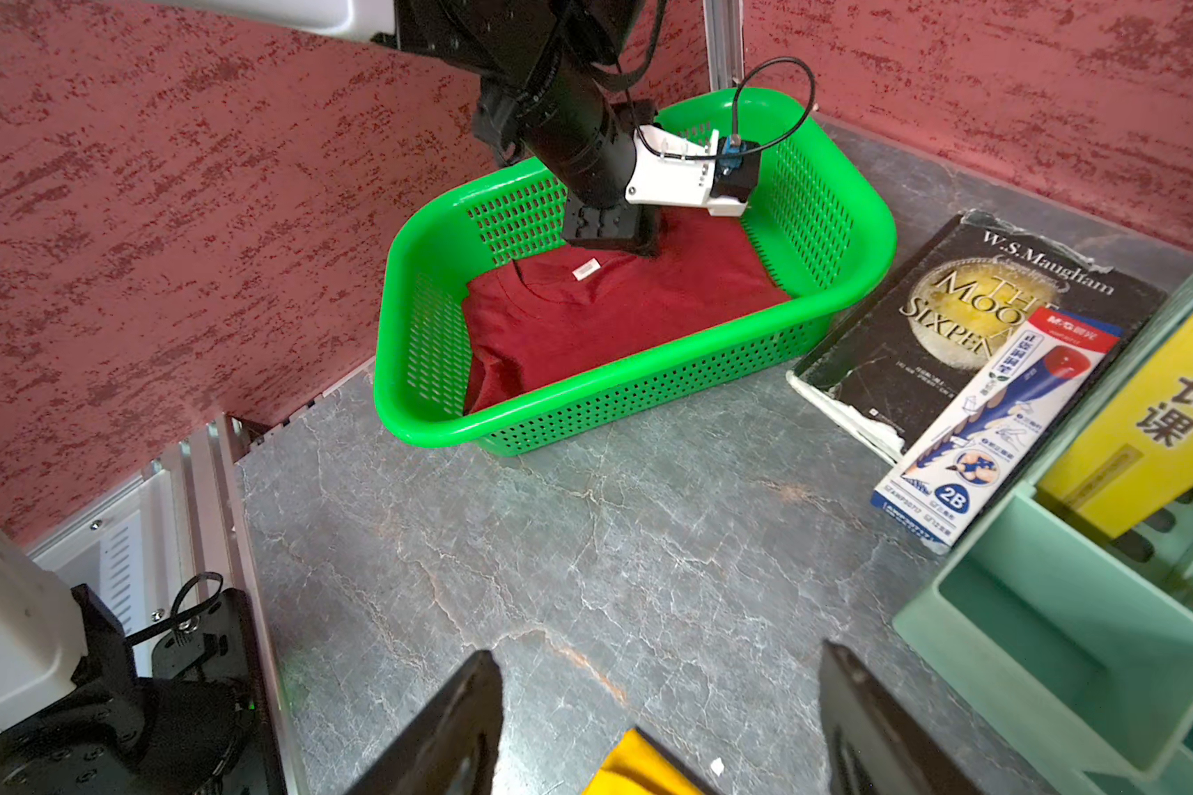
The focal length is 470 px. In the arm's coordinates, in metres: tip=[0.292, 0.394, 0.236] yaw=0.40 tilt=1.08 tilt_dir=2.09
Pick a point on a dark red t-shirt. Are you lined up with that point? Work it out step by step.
Dark red t-shirt: pixel (551, 326)
Spot straight below the gripper: (735, 732)
Error right in the image ≈ -0.139 m
Error up in the image ≈ 0.290 m
Image right, in the arm's axes = (cos(yaw), sin(yaw)) = (cos(0.40), sin(0.40)) = (0.921, 0.389)
Image up, in the arm's axes = (-sin(yaw), cos(yaw)) = (-0.389, 0.921)
Move = error right × image right + error up × image up = -0.139 × (0.921, 0.389) + 0.290 × (-0.389, 0.921) = (-0.241, 0.213) m
Target = tip + move = (0.292, 0.394) + (-0.241, 0.213) = (0.051, 0.607) m
Distance to move = √((-0.241)² + 0.213²) = 0.322 m
Lined up (within 0.02 m)? 0.322 ≥ 0.02, so no
